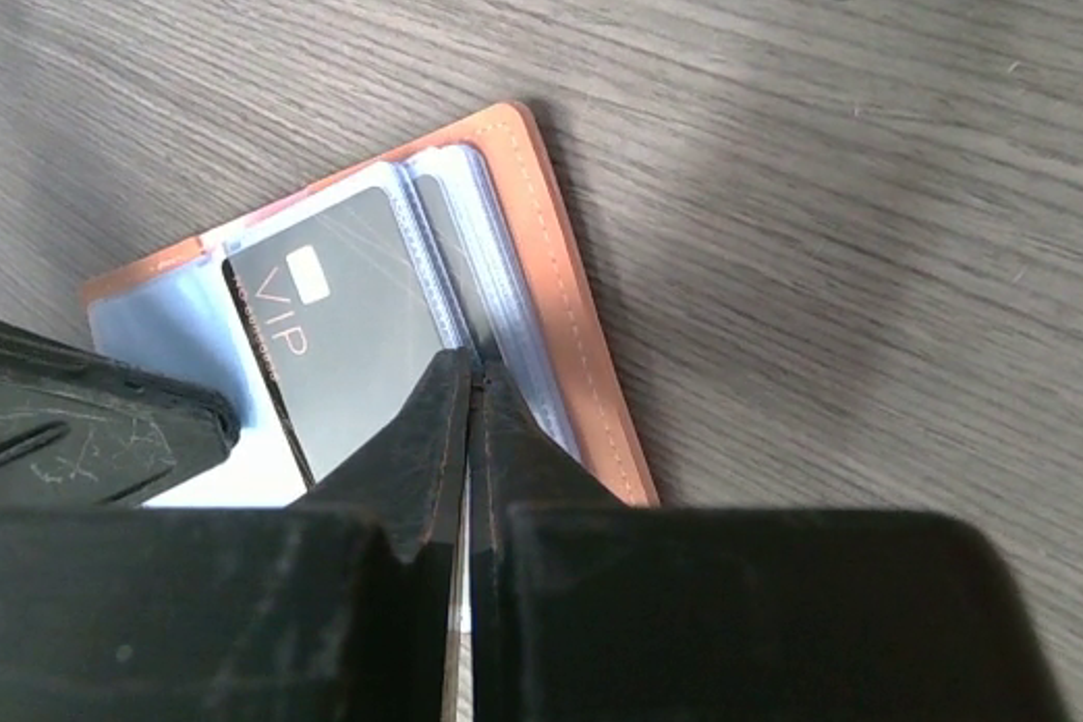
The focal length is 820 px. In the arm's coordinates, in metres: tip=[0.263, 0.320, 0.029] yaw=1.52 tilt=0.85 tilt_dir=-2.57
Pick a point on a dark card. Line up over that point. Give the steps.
Dark card: at (330, 297)
Going straight down, the gripper lands at: (511, 354)
Offset right in the image ≈ -0.036 m
Offset up in the image ≈ 0.010 m
Image right, in the arm's axes = (cos(yaw), sin(yaw)) = (cos(1.52), sin(1.52)) = (0.051, 0.999)
Image up, in the arm's axes = (-sin(yaw), cos(yaw)) = (-0.999, 0.051)
Move = offset right × image right + offset up × image up = -0.036 × (0.051, 0.999) + 0.010 × (-0.999, 0.051) = (-0.012, -0.035) m
Target = tip + move = (0.263, 0.320) + (-0.012, -0.035) = (0.251, 0.285) m
Distance to move = √((-0.012)² + (-0.035)²) = 0.037 m
Lined up to begin with (within 0.02 m)? 0.037 ≥ 0.02, so no
